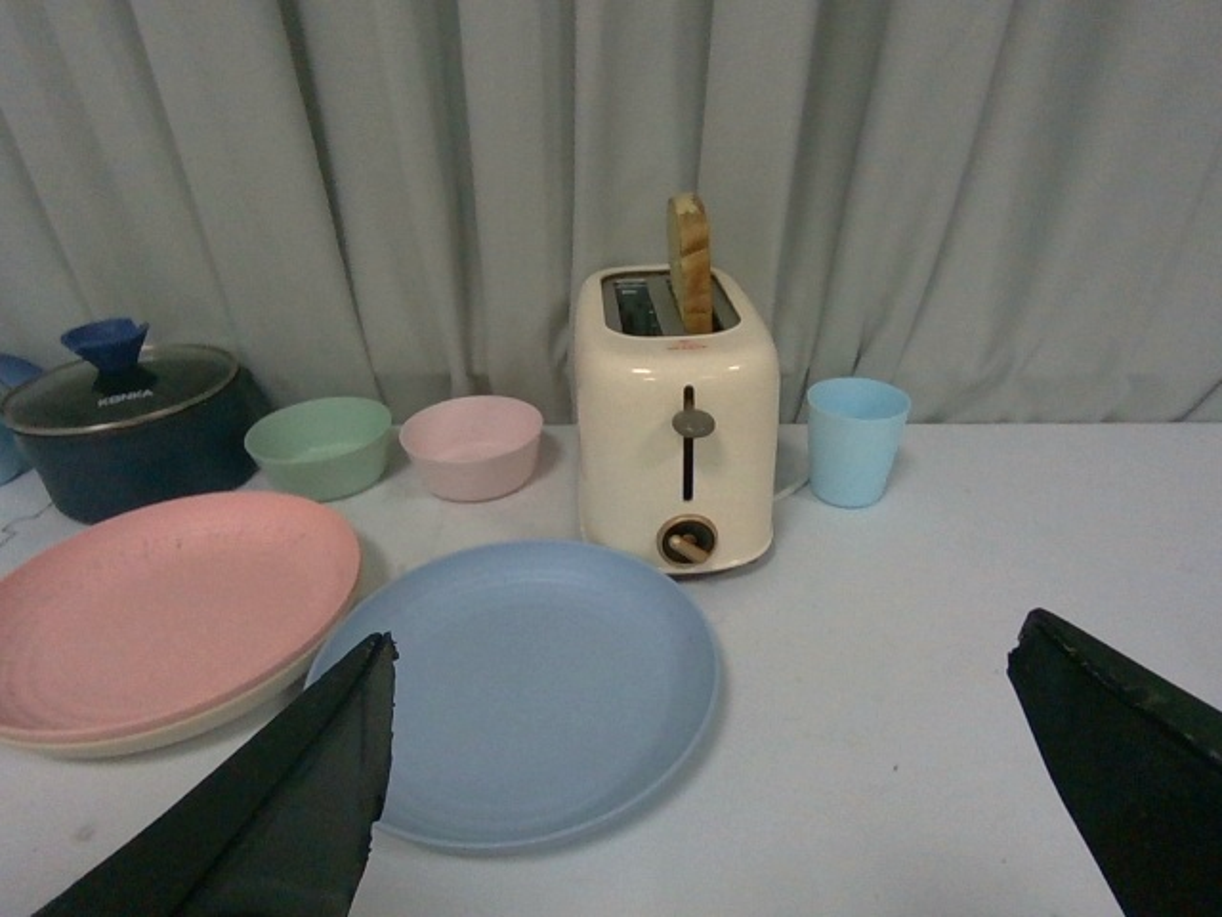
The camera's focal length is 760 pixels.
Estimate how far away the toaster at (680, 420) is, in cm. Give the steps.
Real span ~ 12.4 cm
Edges: (577, 420), (776, 420)
Apparent span = 776 - 577 = 199 px
Distance = focal length * real span / apparent span = 760 * 12.4 / 199 = 47.4 cm
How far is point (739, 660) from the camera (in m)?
0.46
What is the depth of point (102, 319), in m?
0.61
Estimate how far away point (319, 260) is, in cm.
61.9
